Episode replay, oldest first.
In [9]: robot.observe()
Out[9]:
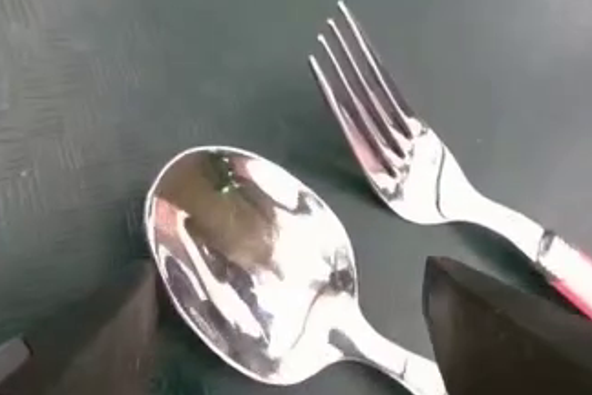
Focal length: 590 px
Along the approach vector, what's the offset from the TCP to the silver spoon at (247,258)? Close to 1.3cm.
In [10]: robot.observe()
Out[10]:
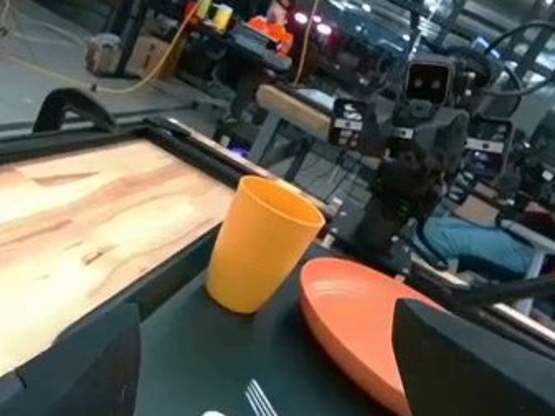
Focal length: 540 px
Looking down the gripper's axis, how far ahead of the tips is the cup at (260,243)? The cup at (260,243): 30.4cm.
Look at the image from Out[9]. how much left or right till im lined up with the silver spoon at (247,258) 0.7cm left, roughly.
